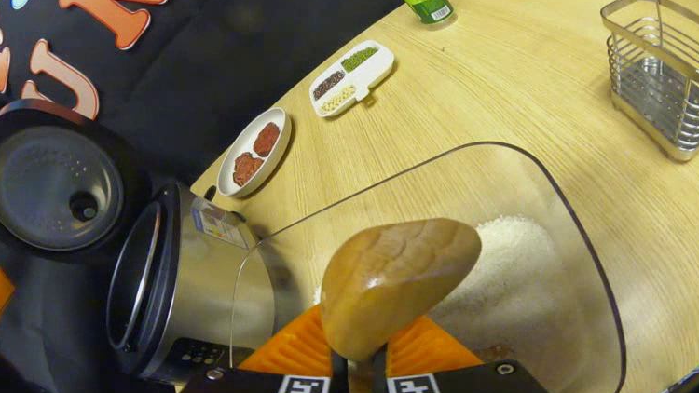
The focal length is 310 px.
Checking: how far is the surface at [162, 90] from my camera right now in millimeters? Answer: 568
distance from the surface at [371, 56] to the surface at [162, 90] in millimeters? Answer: 497
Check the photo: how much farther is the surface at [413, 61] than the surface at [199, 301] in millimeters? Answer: 212
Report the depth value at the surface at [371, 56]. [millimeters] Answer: 450
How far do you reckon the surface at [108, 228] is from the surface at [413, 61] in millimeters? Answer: 527
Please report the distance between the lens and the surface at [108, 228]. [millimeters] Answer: 316
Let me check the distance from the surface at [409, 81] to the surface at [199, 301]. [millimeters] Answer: 387
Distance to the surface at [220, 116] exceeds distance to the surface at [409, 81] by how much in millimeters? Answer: 287
